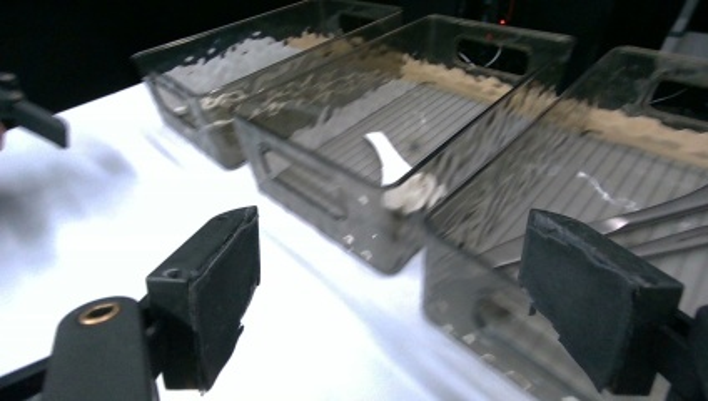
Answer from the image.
Estimate the true distance between the spot at pixel (268, 101) and the spot at pixel (296, 358).
=> about 19.1 cm
Camera distance of the spot at pixel (124, 59)?
=> about 98.3 cm
Is it the case that the spot at pixel (92, 84) is closer to the camera than the spot at pixel (121, 167)? Reply YES or NO.
=> NO
